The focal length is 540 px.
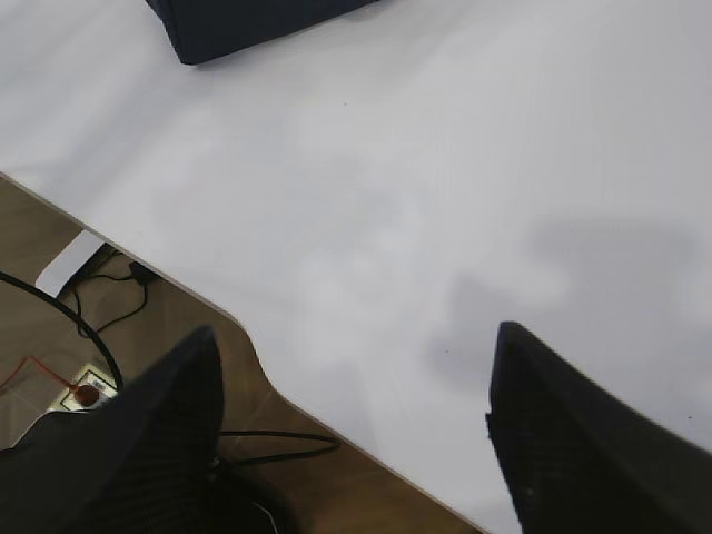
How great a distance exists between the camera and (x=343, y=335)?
0.352 metres

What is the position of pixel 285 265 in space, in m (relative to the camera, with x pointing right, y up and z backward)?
(-0.051, -0.013, -0.382)

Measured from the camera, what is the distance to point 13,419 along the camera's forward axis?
1.185m

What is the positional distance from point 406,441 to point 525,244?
151 mm

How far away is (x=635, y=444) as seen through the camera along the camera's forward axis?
0.074 metres

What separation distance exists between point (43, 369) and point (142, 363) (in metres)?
0.253

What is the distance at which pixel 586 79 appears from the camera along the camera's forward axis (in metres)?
0.436

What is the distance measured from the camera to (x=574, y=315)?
34.0 cm

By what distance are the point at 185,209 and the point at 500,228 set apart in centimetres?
23.0

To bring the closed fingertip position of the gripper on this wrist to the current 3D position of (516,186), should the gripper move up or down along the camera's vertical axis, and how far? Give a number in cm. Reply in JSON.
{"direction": "up", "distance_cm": 6.9}

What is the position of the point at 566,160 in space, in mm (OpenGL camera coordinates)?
(151, 63, -399)

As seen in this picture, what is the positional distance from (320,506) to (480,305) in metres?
0.800

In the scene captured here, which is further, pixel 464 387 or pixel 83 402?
pixel 83 402

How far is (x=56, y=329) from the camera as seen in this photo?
4.193ft

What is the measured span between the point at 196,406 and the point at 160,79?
1.419 feet

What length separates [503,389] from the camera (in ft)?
0.365

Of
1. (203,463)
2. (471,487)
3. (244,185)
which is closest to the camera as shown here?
(203,463)

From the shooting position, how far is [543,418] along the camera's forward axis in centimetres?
9.3

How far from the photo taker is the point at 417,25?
0.482m

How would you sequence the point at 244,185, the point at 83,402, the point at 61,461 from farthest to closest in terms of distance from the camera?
the point at 83,402
the point at 244,185
the point at 61,461

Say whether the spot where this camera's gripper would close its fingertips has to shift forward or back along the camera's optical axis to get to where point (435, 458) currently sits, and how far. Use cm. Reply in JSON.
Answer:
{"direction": "forward", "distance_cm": 18.9}

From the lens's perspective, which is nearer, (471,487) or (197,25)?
(471,487)

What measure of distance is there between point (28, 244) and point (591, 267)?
1371mm

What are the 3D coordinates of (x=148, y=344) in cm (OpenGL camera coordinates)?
(-45.6, -21.1, -119.1)

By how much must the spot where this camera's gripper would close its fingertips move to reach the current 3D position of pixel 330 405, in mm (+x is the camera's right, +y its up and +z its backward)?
(-16, -70, -209)

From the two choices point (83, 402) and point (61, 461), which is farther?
point (83, 402)

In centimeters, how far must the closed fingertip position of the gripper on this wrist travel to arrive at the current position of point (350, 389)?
22.1
